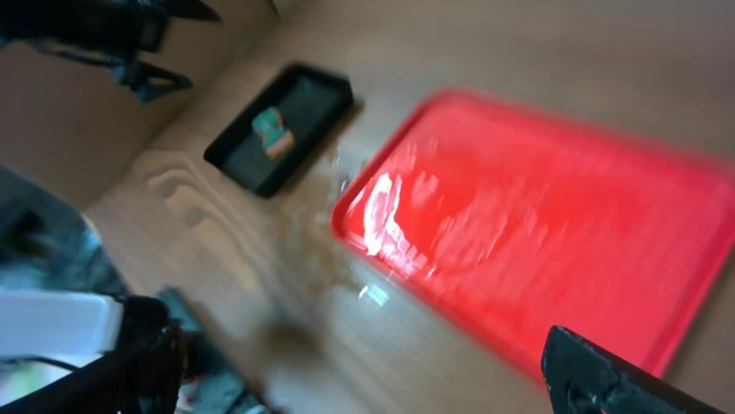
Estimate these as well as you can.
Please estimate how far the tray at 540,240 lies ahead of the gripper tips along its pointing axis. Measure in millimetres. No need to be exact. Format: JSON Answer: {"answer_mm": 311}
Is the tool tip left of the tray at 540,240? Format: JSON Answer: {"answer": true}
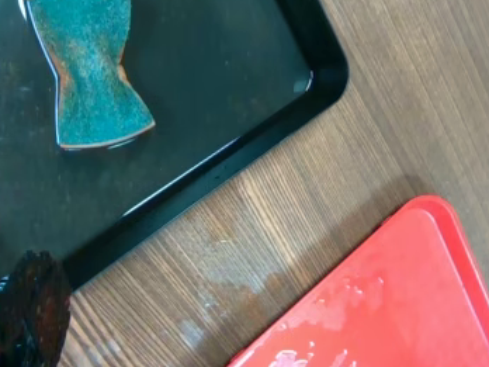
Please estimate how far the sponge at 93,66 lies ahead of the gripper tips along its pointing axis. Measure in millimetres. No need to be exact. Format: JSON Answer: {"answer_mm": 172}
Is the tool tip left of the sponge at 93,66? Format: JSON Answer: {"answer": false}
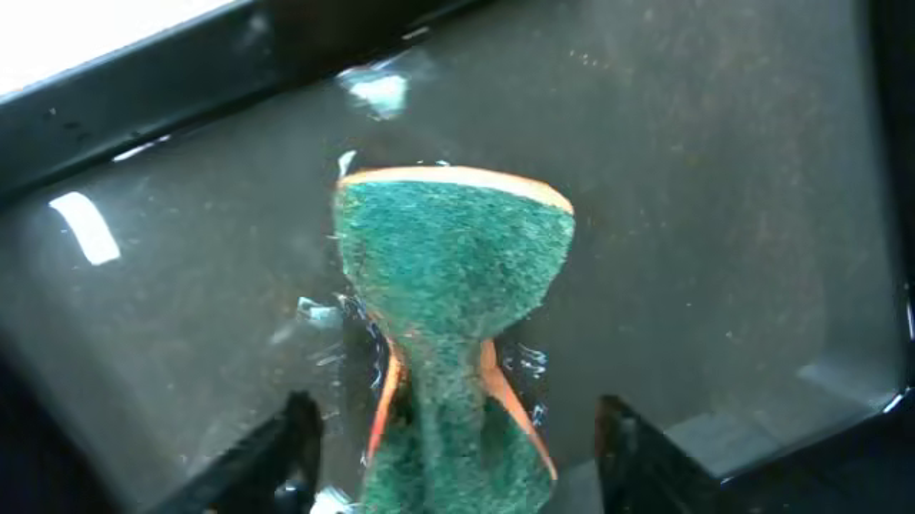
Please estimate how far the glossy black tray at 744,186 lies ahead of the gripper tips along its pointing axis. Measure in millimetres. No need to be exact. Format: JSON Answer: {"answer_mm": 63}
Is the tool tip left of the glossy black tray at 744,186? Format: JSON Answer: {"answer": true}
